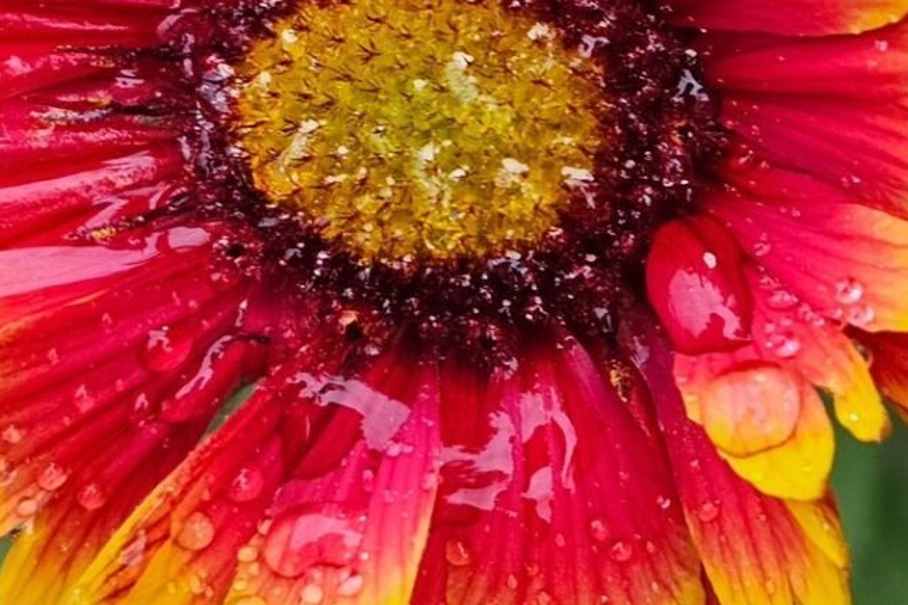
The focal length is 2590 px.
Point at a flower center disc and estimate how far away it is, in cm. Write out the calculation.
Location: (418, 121)
Endpoints: (237, 98), (597, 145)
Size in the image = sqrt((597 - 237)^2 + (145 - 98)^2) = 363 px
Physical size: about 2.2 cm
Distance from the camera = focal length * physical size / size in the image = 2590 * 2.2 / 363 = 15.7 cm
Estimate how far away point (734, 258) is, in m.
0.146
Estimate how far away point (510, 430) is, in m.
0.158
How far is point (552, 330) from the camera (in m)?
0.161
